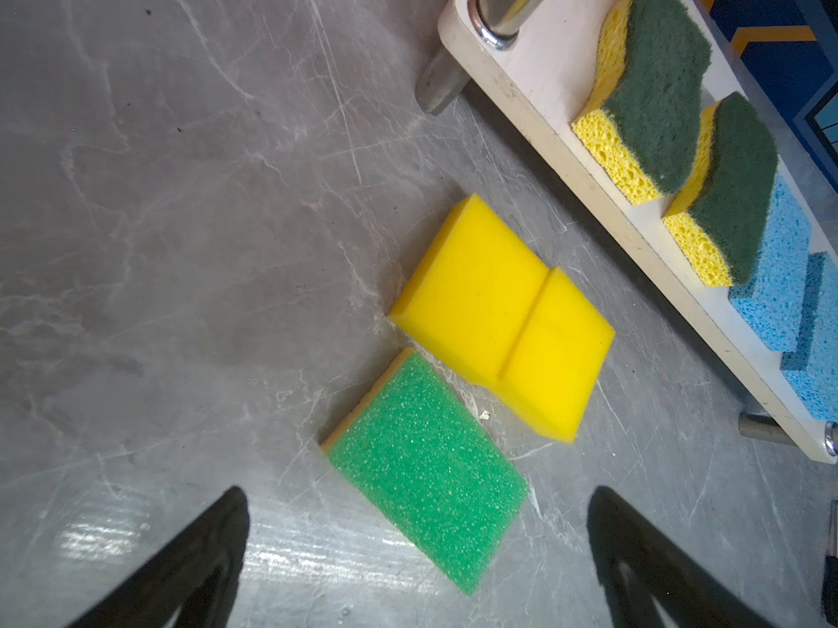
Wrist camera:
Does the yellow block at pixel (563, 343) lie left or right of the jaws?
The yellow block at pixel (563, 343)? right.

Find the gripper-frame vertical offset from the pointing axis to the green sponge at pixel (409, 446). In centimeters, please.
Shift 6 centimeters down.

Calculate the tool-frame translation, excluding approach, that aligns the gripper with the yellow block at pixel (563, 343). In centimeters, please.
The gripper should go 10 centimeters right and 4 centimeters down.

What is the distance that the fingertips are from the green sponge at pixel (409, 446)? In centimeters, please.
Around 9 centimeters, I'd say.

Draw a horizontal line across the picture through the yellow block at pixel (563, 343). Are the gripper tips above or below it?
The gripper tips appear below the yellow block at pixel (563, 343) in the picture.

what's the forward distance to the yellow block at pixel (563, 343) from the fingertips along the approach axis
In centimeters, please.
13 centimeters forward.

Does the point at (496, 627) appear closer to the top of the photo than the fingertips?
No.

